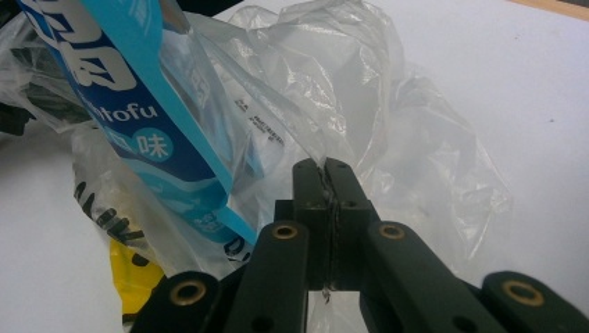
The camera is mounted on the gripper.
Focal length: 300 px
Q: What's the depth to the spot at (545, 132) (m)?
A: Estimated at 0.208 metres.
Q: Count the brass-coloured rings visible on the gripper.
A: four
Q: Does the camera see the blue pouch near (131, 103) from a shorter distance than the plastic bag near (347, 90)? (Y/N)
A: Y
Q: At what distance from the camera does the spot at (115, 164) appear (m)?
A: Roughly 0.194 metres from the viewpoint.
Q: the spot at (372, 211) vs the spot at (560, 153), which is further away
A: The spot at (560, 153) is deeper.
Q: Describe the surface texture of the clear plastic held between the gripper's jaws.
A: crumpled and shiny
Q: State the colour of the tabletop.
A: The tabletop is white.
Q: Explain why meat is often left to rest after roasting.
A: Resting helps the meat hold on to its juices when it is cut.
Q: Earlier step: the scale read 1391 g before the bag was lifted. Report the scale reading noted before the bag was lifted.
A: 1391 g
